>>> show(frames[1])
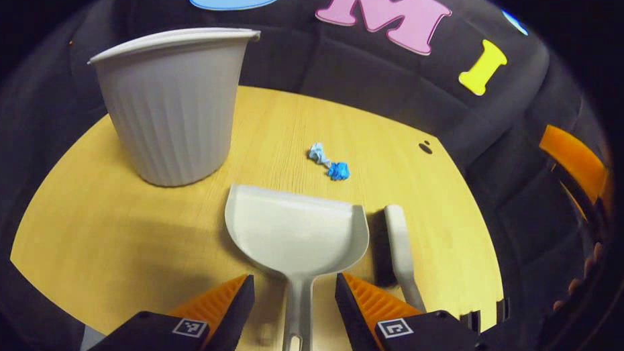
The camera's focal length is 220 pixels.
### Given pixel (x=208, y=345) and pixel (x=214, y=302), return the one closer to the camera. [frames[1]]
pixel (x=208, y=345)

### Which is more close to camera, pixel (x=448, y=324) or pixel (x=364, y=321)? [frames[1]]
pixel (x=448, y=324)

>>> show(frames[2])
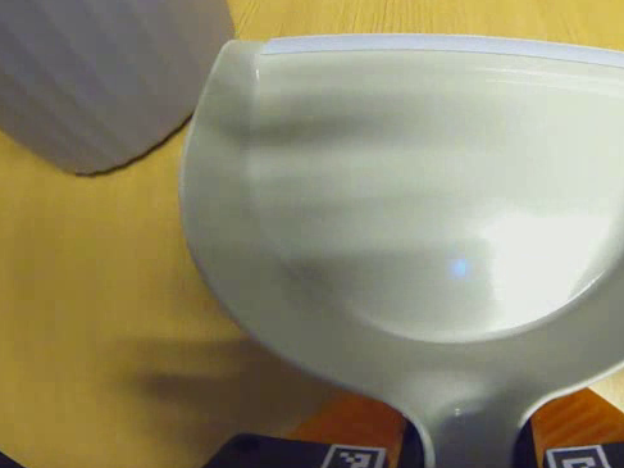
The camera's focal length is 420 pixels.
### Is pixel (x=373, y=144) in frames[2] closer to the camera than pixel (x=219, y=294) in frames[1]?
no

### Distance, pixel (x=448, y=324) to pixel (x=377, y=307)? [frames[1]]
roughly 0.04 meters

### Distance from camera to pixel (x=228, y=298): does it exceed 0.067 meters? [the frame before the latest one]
yes

